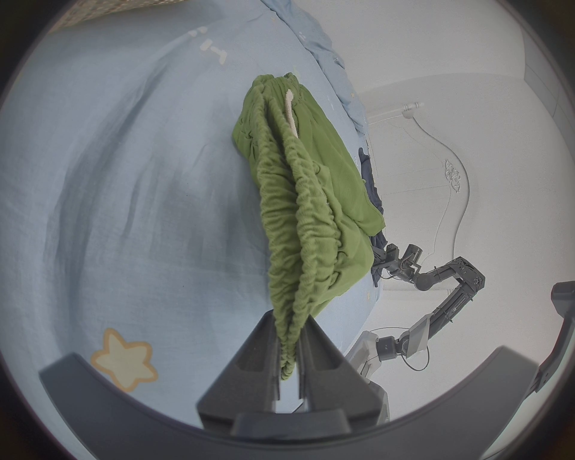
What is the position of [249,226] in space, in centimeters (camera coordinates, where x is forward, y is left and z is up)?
(11.8, 2.9, 0.3)

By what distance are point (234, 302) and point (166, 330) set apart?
47 mm

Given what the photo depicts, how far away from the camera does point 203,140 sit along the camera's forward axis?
90 mm

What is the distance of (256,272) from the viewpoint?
11.8 centimetres

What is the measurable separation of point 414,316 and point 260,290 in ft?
3.127

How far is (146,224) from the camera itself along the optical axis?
0.205 ft

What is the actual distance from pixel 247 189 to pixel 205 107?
7.3cm

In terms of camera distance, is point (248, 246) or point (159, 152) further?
point (248, 246)

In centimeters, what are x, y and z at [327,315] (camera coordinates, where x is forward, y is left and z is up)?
(20.9, -6.0, -12.5)

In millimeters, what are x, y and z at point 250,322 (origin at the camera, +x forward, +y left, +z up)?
(107, 28, -70)

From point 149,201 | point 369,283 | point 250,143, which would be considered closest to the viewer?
point 149,201

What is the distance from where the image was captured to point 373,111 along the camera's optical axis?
1.089 metres

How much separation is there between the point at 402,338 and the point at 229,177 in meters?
0.638

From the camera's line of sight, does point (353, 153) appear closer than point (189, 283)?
No

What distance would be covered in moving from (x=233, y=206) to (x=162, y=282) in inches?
2.65

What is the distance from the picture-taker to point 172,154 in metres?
0.074

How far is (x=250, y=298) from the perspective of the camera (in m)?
0.110

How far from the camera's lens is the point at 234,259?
4.10 inches

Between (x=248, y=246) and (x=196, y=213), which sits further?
(x=248, y=246)

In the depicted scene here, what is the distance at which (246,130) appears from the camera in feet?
0.345

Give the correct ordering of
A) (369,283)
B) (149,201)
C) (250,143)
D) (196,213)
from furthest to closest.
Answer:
(369,283), (250,143), (196,213), (149,201)

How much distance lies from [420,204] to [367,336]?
81.5 cm

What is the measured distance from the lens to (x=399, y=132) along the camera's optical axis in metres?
0.894
